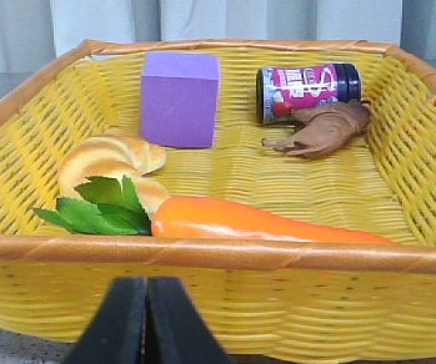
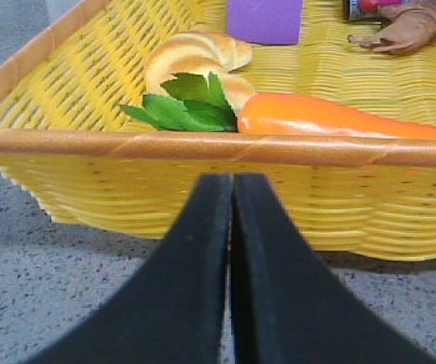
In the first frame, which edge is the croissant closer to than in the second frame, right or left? left
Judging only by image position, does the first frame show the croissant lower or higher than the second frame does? lower
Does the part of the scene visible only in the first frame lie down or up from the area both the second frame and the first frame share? up
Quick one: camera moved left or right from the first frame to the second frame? left
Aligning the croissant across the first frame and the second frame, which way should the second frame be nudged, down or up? down
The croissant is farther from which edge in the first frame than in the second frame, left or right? right
